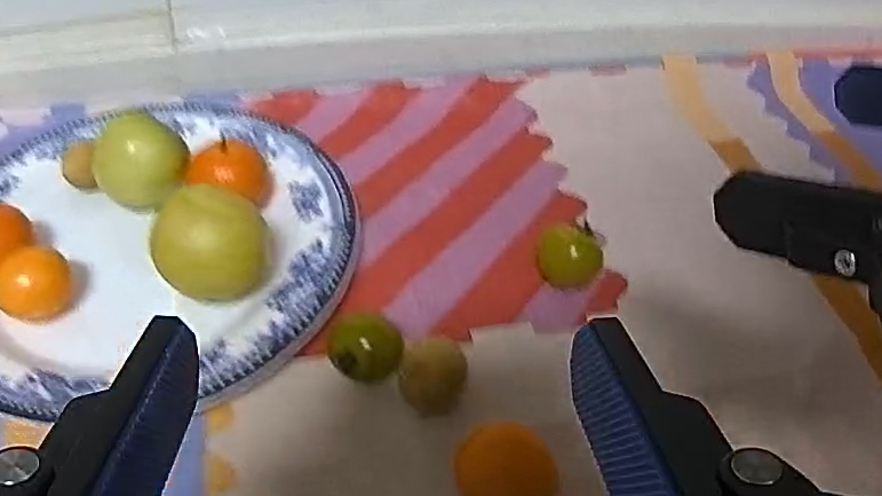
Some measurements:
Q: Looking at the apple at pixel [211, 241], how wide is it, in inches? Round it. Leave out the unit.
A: 2
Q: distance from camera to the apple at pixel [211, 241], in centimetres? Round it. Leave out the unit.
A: 27
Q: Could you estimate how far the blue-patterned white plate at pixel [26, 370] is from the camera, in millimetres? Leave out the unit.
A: 249
